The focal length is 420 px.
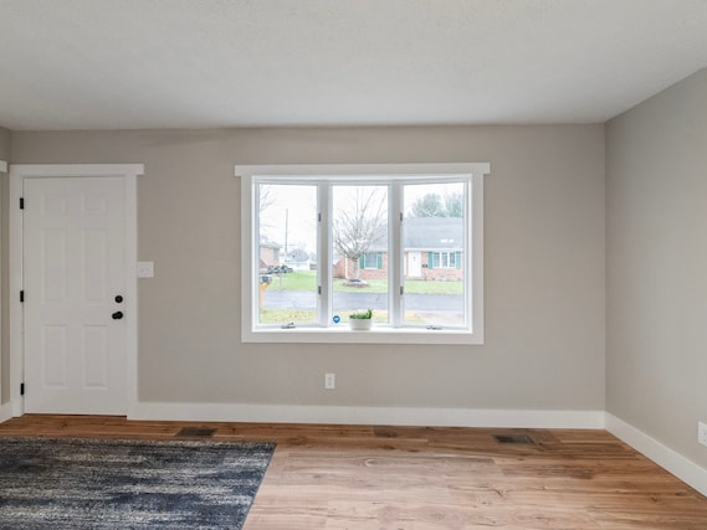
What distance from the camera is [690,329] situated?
2.58 m

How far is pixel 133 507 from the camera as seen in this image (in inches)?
86.4

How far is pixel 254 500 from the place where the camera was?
2288 millimetres

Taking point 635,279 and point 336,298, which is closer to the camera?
point 635,279

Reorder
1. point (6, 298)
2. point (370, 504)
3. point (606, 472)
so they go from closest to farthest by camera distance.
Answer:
point (370, 504) → point (606, 472) → point (6, 298)

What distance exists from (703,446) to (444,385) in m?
1.57

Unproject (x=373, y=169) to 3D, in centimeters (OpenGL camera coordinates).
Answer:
(16, 77, -338)

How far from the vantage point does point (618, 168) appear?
3212 mm

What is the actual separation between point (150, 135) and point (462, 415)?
339 centimetres

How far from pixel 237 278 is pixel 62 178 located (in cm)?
171

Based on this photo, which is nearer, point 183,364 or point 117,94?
point 117,94

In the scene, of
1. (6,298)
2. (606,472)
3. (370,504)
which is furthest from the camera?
(6,298)

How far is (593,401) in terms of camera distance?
133 inches

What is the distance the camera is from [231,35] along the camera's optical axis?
199cm

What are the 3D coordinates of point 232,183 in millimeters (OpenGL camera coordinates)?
(-987, 669, -3402)

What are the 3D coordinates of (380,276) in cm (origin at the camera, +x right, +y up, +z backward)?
(23, -9, -359)

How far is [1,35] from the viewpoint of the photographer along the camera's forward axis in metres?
1.95

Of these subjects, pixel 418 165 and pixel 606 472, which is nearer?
pixel 606 472

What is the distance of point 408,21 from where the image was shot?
6.24 ft

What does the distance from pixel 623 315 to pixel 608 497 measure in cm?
132

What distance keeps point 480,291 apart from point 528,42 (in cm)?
181

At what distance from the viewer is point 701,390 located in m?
2.50

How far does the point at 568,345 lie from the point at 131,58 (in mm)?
3553
